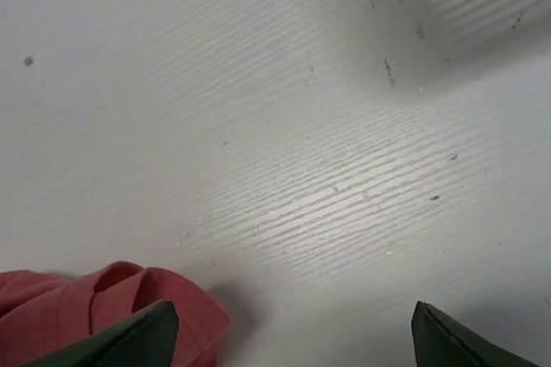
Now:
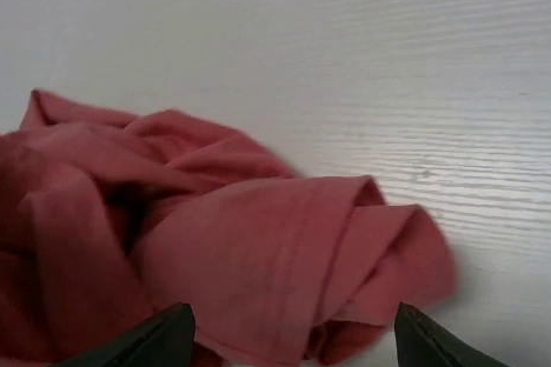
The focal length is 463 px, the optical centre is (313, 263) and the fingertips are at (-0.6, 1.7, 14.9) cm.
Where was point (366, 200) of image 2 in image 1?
[113, 284]
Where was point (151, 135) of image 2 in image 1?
out of view
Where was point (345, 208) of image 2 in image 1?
[88, 296]
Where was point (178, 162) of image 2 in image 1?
out of view
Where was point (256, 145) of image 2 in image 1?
[39, 275]
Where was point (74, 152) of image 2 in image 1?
out of view
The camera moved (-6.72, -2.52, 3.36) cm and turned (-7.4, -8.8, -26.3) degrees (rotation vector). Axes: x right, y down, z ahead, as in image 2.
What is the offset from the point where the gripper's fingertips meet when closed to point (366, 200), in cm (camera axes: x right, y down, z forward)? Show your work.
Same point in image 1: (113, 284)
Lens distortion: small
Without the rotation = (113, 284) rotated by (7.4, 8.8, 26.3) degrees = (212, 155)
Shift in x = 212 − 366 = -154 px
Pixels from centre = 212 − 313 = -101 px
Depth = (focal length × move right − pixels from centre × move ahead) / shift = (463 × (-6.72) − (-101) × 3.36) / (-154) = (-3111.36 − (-339.36)) / (-154) = -2772 / (-154) = 18.0 cm
Right of the camera = (x − centre x) × depth / focal length = (366 − 313) × 18.0 / 463 = 2.1 cm
Down from the camera = (y − centre y) × depth / focal length = (200 − 263) × 18.0 / 463 = -2.4 cm
From the fingertips = (right, down, depth) − fingertips = (2.1, -2.4, 18.0) − (-0.6, 1.7, 14.9) = (2.7, -4.1, 3.1) cm
If I closed now, would that point be between the fingertips? no
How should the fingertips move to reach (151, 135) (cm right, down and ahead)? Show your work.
Same point in image 1: out of view, so can't triangulate
Estimated depth ≈ 25.7 cm
Right of the camera = (x − centre x) × depth / focal length = (151 − 313) × 25.7 / 463 = -9.0 cm
Down from the camera = (y − centre y) × depth / focal length = (135 − 263) × 25.7 / 463 = -7.1 cm
From the fingertips = (right, down, depth) − fingertips = (-9.0, -7.1, 25.7) − (-0.6, 1.7, 14.9) = (-8.4, -8.8, 10.8) cm
If I closed now, would that point be between the fingertips? no
